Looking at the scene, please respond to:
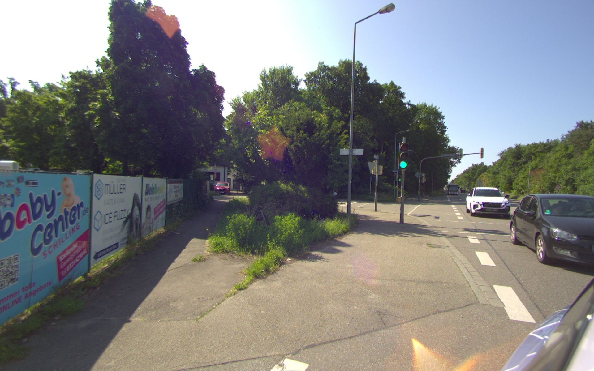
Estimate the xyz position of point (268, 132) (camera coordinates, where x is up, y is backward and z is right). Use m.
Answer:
(2.17, -14.03, -1.15)

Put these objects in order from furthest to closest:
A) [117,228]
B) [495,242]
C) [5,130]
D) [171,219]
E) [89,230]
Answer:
[5,130] → [171,219] → [495,242] → [117,228] → [89,230]

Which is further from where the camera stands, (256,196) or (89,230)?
(256,196)

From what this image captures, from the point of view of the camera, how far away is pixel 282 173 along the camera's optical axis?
1367 cm

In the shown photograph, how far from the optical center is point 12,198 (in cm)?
298

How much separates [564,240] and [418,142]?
55527mm

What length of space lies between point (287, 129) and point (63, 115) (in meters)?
13.0

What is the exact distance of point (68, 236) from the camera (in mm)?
3992

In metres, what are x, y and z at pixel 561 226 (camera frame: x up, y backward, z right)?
(-0.84, -5.98, 5.23)

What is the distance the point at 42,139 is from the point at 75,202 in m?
24.0

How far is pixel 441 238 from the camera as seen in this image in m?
9.42

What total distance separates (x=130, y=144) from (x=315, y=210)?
9.31 m

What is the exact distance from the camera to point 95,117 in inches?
602

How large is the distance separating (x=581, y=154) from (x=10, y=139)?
8038 centimetres

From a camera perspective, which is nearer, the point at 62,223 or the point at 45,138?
the point at 62,223

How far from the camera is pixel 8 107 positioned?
2126cm

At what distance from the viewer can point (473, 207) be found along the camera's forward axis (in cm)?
1727

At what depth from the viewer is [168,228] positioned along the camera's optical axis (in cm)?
938

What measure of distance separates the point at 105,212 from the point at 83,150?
18.5m

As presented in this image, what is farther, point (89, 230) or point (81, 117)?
point (81, 117)

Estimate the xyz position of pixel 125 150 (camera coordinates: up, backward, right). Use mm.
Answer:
(1413, -14257, -7762)

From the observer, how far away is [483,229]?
11.4m

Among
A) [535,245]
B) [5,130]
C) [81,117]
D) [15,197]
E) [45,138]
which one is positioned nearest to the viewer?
[15,197]
